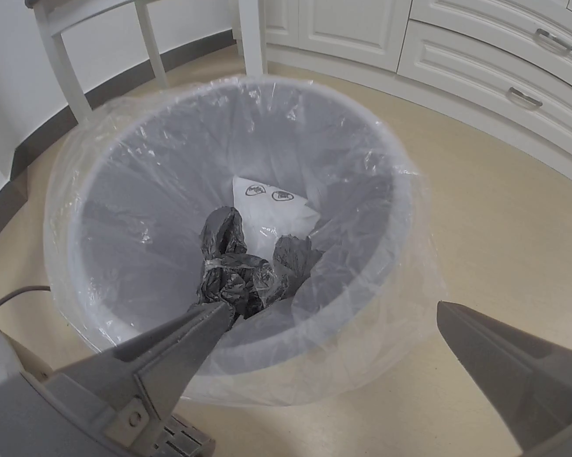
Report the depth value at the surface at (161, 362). Approx. 5.9 centimeters.
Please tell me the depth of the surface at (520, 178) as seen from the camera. Approx. 39.7 centimeters.
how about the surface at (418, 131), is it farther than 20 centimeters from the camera Yep.
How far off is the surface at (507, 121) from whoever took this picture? Approx. 42.7 centimeters.
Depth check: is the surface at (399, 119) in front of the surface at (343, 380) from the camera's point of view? Nope.
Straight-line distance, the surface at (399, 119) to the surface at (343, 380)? Approx. 64.6 centimeters.
